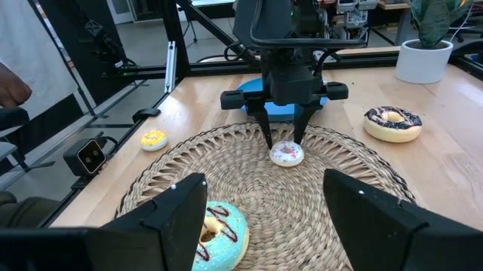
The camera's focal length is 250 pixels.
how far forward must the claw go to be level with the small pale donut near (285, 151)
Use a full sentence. The approach depth from the fingertips to the small pale donut near (285, 151) is about 23 cm.
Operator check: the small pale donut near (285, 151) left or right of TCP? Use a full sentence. To reach the small pale donut near (285, 151), the hand has to go right.
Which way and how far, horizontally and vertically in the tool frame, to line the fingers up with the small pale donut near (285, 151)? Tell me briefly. Move 5 cm right and 8 cm down.
